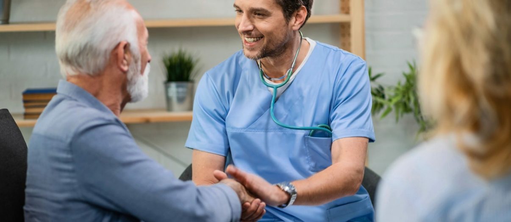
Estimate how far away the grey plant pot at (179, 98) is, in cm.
293.9
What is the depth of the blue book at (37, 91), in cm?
290.8
